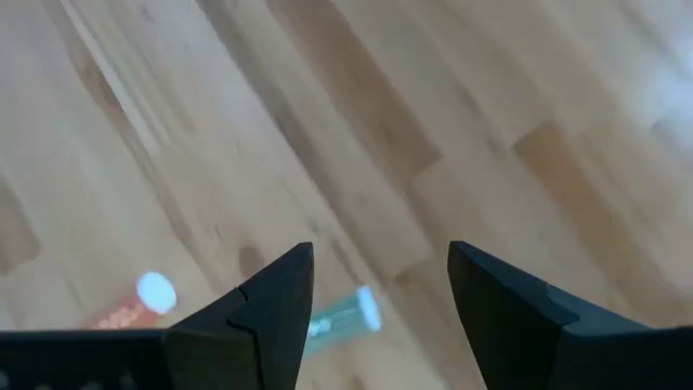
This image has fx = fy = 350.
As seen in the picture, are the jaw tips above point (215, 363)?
yes
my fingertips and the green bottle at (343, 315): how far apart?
approx. 0.141 meters
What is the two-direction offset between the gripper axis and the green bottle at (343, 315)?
0.017 meters to the left, 0.102 meters down
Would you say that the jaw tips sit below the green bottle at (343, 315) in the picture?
no
